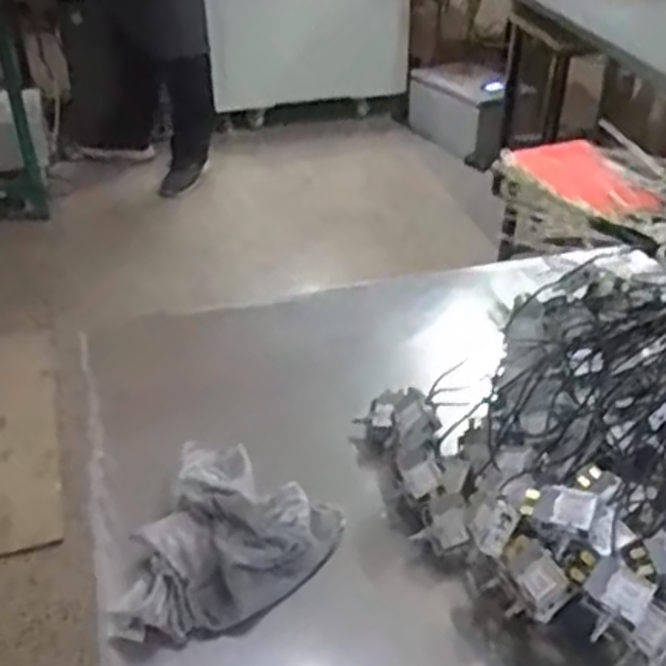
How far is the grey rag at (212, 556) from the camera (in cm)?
72.4
